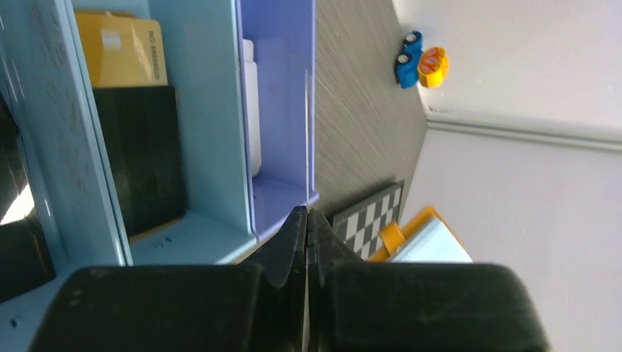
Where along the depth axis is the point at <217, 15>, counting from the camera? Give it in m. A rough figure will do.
The depth is 0.16 m.

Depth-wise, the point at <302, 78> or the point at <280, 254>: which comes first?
The point at <280, 254> sits closer.

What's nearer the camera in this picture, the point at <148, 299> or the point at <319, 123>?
That would be the point at <148, 299>.

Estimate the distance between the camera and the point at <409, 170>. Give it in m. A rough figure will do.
0.79 m, roughly.

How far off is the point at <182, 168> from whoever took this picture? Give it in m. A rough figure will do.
Maybe 0.21 m.

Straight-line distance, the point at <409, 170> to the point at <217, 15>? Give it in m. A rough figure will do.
Looks like 0.70 m.

